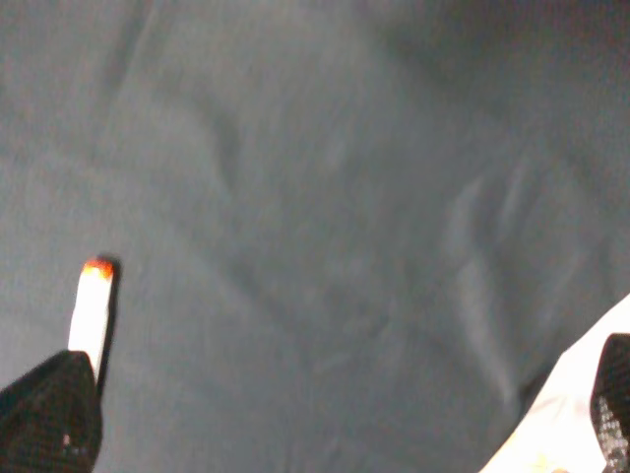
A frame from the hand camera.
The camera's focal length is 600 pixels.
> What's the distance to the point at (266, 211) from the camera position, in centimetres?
Looks like 29 cm.
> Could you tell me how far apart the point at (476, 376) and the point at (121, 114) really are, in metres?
~0.22 m
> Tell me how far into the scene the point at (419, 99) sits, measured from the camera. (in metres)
It's about 0.27 m away.
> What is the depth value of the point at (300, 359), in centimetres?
31 cm, roughly.
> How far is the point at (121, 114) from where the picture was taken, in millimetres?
It's 276 mm away.
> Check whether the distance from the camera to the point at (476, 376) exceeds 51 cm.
No.
